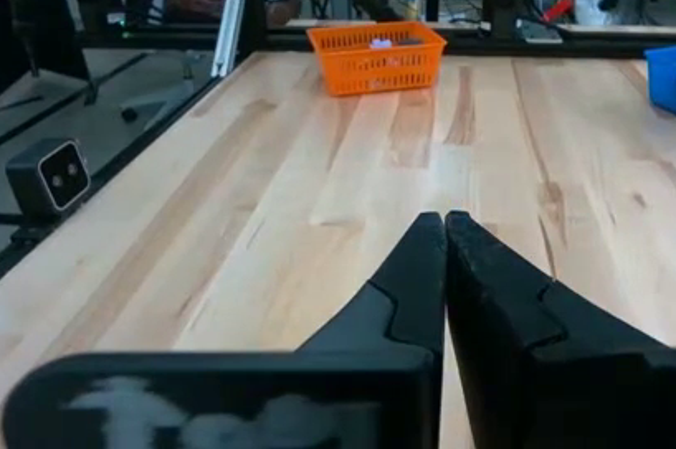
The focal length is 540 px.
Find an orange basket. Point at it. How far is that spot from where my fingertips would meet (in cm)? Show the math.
Where the fingertips would meet: at (452, 243), depth: about 10.9 cm
Orange basket: at (362, 70), depth: about 61.9 cm
Ahead = object depth - fingertip depth = 61.9 - 10.9 = 51.0 cm
Right of the fingertips: about -5.4 cm
Down from the fingertips: about -11.3 cm
Distance = sqrt(ahead^2 + right^2 + down^2) = sqrt(51.0^2 + (-5.4)^2 + (-11.3)^2) = 52.5 cm
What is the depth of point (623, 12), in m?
3.348
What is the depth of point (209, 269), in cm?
36.0
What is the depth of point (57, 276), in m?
0.355
